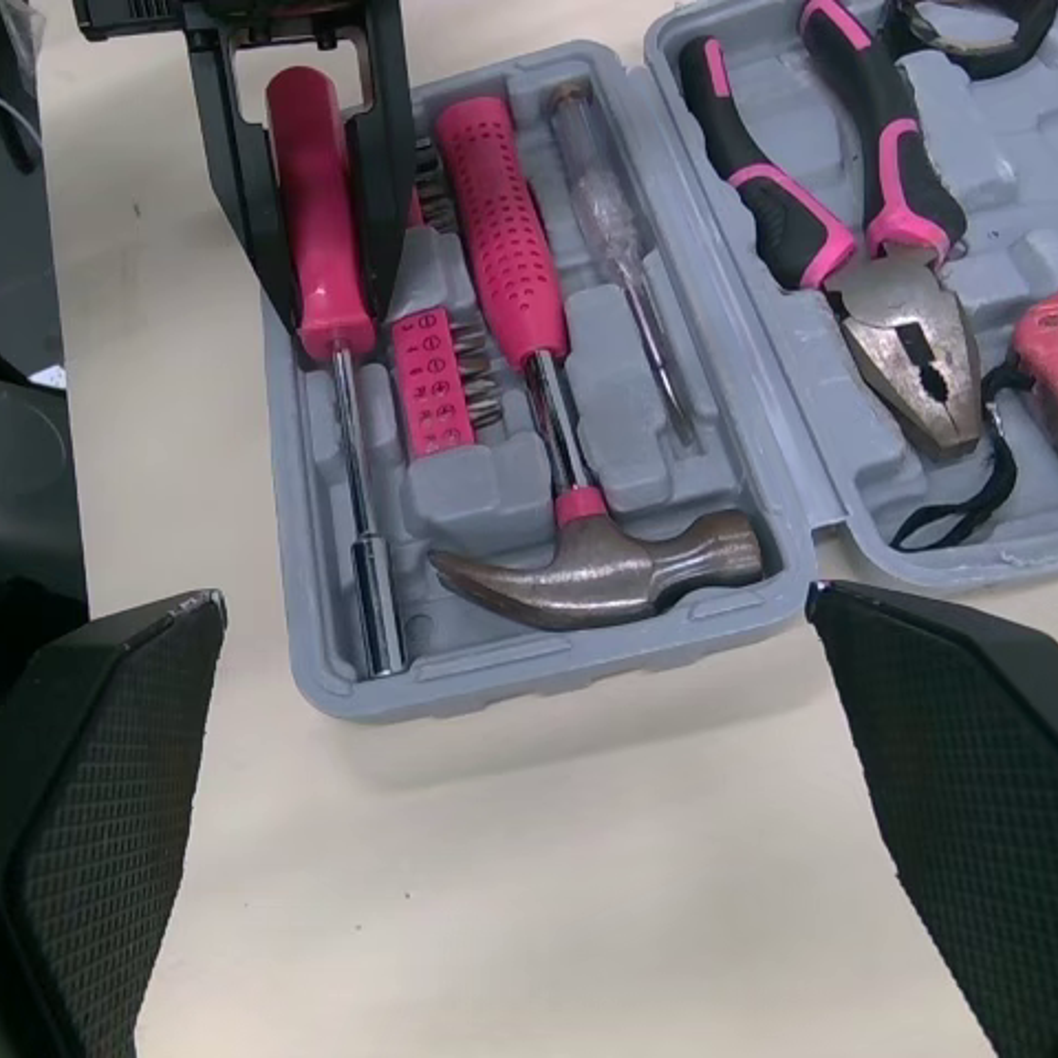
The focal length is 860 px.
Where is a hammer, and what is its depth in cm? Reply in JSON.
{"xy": [602, 578], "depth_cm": 19.4}
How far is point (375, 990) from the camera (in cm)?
19.4
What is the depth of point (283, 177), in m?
0.234
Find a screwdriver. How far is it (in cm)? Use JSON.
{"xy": [598, 199], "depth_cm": 24.3}
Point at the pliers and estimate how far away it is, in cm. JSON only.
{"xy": [907, 331], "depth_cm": 20.5}
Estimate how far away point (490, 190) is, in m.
0.251
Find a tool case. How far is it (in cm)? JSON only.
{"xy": [799, 450], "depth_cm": 19.8}
